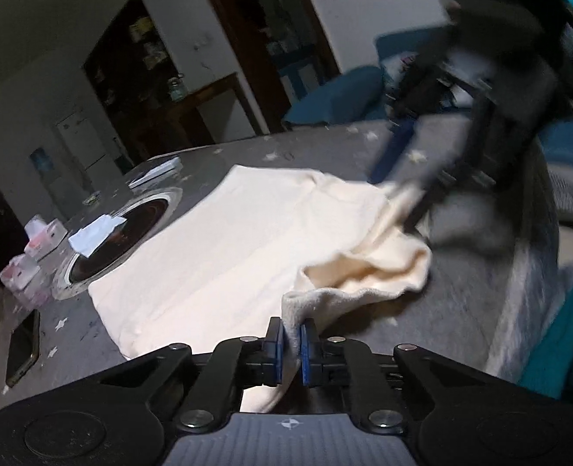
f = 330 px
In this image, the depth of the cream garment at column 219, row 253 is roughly 11.9 inches.
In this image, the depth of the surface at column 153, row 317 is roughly 10.2 inches.
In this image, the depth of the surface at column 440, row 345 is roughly 5.9 inches.
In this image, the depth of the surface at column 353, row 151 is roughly 15.5 inches.
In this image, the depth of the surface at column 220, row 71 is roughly 98.0 inches.
